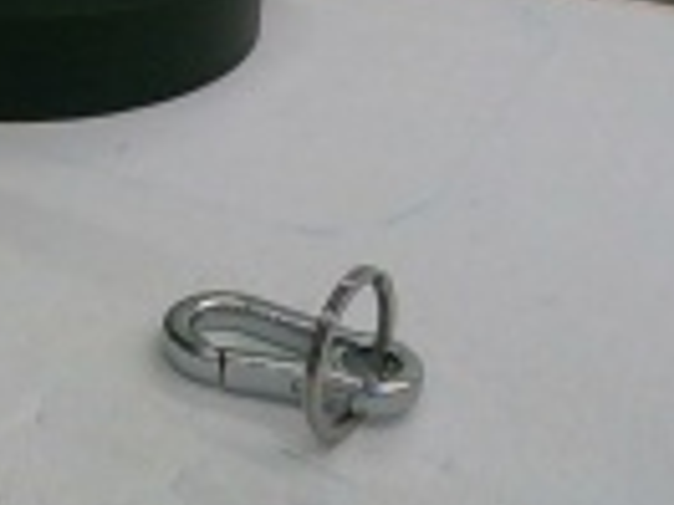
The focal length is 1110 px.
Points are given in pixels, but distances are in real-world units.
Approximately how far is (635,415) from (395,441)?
4.4cm

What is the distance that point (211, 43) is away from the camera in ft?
1.00

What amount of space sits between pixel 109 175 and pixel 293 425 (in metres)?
0.09

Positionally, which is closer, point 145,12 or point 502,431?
point 502,431

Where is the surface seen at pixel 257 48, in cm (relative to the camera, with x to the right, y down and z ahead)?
(-2.5, -6.3, 33.8)

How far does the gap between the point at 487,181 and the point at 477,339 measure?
0.216 feet

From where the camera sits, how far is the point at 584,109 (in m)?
0.32

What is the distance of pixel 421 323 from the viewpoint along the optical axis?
0.23 m

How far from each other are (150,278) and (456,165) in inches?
3.62

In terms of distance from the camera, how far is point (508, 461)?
0.20 m

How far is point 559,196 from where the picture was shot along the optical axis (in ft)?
0.90

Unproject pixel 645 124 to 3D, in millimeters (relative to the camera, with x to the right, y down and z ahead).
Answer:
(82, -35, 314)

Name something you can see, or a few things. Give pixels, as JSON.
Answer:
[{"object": "ring", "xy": [298, 349]}]

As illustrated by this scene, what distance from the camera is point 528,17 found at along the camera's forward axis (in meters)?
0.38

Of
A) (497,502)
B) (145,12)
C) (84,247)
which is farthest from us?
(145,12)

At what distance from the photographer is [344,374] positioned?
7.94 inches

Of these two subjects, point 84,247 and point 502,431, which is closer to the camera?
point 502,431

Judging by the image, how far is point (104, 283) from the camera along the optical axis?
225 millimetres
